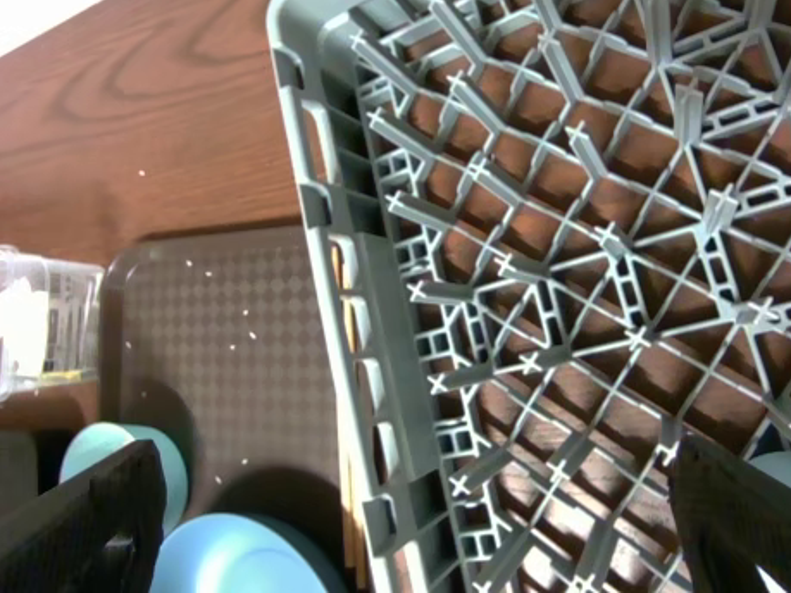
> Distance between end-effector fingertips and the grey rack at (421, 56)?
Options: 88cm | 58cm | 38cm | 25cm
38cm
